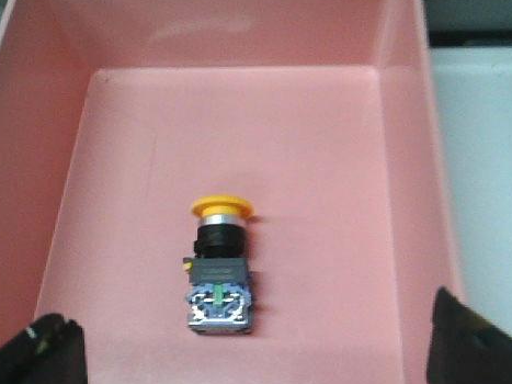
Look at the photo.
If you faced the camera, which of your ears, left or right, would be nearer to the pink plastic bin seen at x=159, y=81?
right
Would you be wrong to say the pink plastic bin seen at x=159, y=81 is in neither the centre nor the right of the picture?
no
